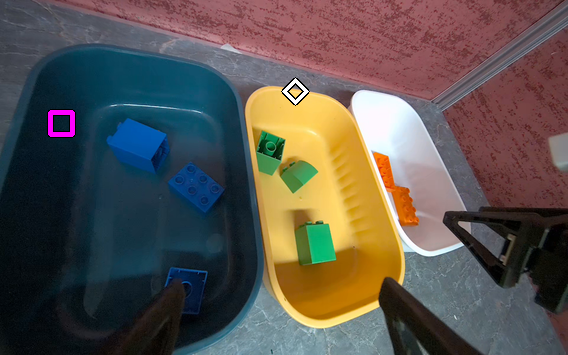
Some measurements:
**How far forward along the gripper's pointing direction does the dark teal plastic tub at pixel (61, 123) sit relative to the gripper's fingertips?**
about 118 millimetres

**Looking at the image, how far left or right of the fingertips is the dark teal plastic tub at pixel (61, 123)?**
left by 192 millimetres

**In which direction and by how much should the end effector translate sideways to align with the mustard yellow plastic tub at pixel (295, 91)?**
right by 22 millimetres

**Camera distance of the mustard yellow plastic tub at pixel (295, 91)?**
about 262 millimetres

